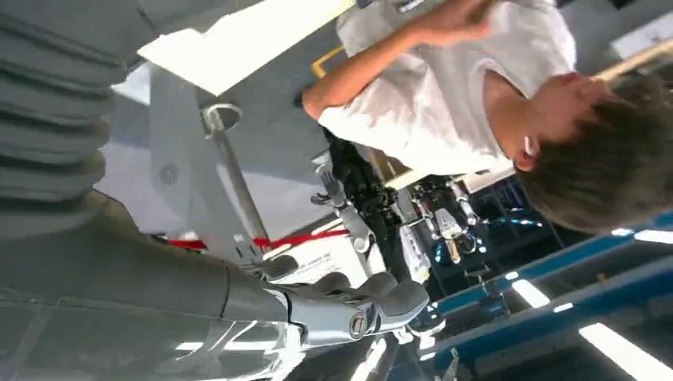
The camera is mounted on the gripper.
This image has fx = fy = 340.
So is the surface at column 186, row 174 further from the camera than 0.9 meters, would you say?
yes
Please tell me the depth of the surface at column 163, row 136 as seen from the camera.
Roughly 1.42 meters from the viewpoint.
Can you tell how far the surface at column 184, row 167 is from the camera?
I'd estimate 1.37 meters.
